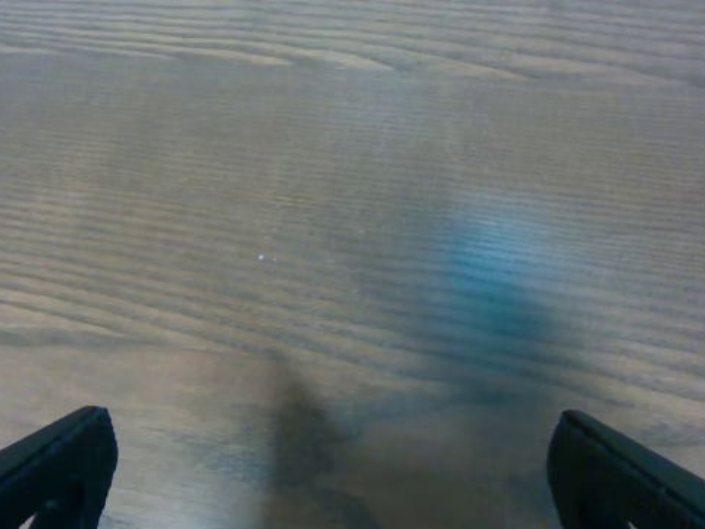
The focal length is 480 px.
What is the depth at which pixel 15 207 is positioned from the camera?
238 millimetres

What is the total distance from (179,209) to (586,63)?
0.238 m

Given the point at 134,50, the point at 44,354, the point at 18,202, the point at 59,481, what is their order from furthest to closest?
the point at 134,50 → the point at 18,202 → the point at 44,354 → the point at 59,481

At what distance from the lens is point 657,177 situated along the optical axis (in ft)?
0.767

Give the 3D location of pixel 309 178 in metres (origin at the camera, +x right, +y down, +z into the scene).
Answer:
(-0.022, -0.043, 0.240)

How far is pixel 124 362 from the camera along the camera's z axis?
19.5cm

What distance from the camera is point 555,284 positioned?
0.207m

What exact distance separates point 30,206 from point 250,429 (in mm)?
169

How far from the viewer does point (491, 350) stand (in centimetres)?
19.3

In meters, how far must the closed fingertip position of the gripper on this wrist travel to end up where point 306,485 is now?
0.089

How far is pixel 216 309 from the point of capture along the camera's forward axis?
206 mm

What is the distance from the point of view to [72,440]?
0.079 m

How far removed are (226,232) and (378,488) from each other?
0.426 feet

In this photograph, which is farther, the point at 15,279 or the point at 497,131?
the point at 497,131

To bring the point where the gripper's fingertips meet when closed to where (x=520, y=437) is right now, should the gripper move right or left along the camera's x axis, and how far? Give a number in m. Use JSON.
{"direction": "right", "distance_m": 0.067}

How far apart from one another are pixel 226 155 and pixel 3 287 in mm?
125

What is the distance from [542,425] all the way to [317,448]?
0.273 ft

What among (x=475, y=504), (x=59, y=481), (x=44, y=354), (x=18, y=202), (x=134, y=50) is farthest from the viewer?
(x=134, y=50)

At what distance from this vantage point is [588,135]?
24.8 cm

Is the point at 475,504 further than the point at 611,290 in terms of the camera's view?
No

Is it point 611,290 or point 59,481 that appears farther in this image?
point 611,290

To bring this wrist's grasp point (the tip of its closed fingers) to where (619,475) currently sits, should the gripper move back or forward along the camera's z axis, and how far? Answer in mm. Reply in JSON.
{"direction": "back", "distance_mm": 20}

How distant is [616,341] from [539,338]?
2.9 cm

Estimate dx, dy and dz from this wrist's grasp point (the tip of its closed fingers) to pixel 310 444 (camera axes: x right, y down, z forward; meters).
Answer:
(-0.010, 0.033, 0.082)

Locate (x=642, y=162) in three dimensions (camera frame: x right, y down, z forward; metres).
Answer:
(0.141, -0.050, 0.238)

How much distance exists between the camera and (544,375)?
18.8cm

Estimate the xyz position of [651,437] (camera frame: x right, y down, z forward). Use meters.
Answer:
(0.107, 0.062, 0.176)
